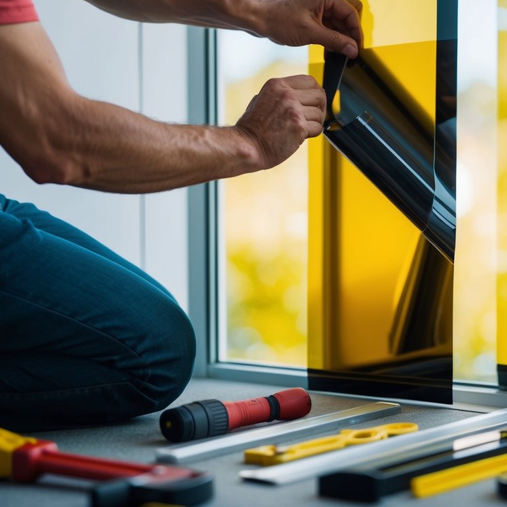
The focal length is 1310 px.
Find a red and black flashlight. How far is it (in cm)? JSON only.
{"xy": [232, 413], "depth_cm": 146.4}
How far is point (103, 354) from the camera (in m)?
1.513
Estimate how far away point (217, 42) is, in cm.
206.9
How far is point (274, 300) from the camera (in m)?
2.022
